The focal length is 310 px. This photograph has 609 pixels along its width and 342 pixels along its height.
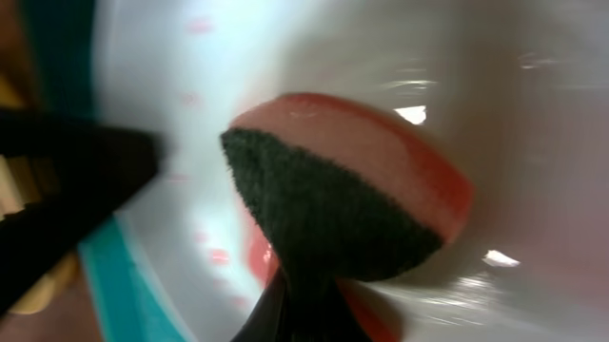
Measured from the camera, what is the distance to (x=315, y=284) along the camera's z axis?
0.08 metres

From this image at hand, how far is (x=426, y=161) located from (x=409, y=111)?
1.3 cm

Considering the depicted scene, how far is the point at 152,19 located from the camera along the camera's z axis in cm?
10.2

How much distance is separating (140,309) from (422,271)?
0.15 m

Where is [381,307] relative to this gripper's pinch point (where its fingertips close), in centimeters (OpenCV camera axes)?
(2.5, 0.9, 0.2)

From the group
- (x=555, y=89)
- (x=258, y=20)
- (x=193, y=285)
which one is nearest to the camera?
(x=555, y=89)

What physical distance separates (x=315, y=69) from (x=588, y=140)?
0.208ft

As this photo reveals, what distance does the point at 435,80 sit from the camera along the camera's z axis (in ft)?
0.24

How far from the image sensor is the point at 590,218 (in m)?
0.07

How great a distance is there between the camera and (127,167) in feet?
0.32

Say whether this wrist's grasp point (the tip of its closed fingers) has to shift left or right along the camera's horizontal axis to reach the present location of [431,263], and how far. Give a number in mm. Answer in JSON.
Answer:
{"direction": "right", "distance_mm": 36}

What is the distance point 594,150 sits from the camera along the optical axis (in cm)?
6.4

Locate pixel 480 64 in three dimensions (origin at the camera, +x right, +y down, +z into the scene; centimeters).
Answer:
(3.9, -2.3, 6.7)

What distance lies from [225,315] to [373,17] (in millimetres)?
122

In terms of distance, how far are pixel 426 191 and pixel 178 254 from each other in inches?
4.22

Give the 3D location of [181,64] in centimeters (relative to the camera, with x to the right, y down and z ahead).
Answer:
(-3.9, -3.5, 10.0)

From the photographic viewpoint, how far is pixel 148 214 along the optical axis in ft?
0.45

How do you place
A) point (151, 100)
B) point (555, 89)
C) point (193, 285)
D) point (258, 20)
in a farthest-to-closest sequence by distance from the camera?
point (193, 285), point (151, 100), point (258, 20), point (555, 89)

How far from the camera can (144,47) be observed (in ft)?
0.34

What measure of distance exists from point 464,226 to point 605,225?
2.7 cm

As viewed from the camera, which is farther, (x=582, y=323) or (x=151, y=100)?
(x=151, y=100)

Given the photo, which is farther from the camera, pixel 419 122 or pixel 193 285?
pixel 193 285

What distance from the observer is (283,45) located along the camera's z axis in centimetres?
8.5

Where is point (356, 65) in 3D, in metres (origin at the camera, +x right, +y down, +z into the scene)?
(0.014, -0.027, 0.079)

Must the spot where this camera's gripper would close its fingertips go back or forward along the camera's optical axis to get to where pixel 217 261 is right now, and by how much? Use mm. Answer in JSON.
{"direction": "forward", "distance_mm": 27}

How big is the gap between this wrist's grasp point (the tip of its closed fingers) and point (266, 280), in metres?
0.02

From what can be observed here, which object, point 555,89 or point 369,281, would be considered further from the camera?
point 369,281
